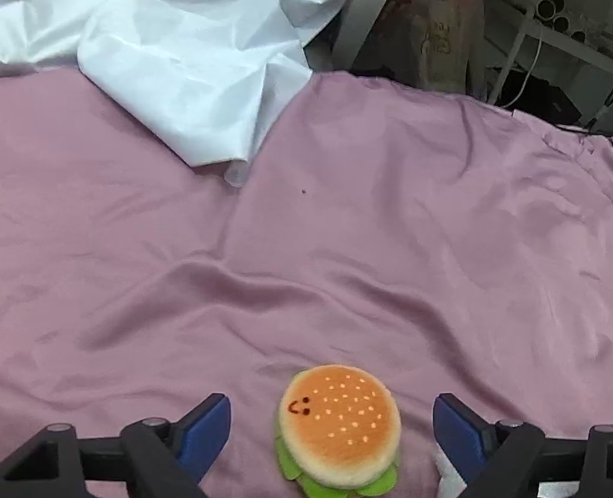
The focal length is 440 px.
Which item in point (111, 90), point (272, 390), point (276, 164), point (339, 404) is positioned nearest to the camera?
point (339, 404)

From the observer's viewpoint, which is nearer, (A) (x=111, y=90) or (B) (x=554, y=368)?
(B) (x=554, y=368)

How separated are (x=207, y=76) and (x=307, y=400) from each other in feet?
1.023

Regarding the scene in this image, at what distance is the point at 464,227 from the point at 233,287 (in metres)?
0.163

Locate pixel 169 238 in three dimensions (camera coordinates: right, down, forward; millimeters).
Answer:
(-82, -8, 252)

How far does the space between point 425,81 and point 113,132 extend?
2.007ft

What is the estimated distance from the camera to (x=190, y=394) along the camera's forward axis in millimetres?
188

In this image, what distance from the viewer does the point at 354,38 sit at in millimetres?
579

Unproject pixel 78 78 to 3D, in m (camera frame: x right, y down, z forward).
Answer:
(-0.223, -0.172, 0.360)

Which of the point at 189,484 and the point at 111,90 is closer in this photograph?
the point at 189,484

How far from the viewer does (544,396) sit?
20.4 cm

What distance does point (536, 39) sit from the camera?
26.47 inches

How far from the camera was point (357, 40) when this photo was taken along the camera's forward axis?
0.582 meters

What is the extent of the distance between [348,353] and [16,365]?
0.572 feet

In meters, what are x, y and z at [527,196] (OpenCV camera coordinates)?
(0.186, -0.049, 0.336)

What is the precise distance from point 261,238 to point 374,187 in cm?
9.7

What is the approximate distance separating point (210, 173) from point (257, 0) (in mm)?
304

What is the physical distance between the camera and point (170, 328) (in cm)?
21.1

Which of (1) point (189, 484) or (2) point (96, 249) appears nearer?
(1) point (189, 484)

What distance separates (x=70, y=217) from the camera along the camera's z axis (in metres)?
0.255

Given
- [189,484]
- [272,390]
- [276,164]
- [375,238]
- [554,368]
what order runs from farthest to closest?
[276,164], [375,238], [554,368], [272,390], [189,484]

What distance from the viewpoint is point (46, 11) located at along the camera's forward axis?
15.40 inches

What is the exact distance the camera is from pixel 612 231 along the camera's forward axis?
0.343m
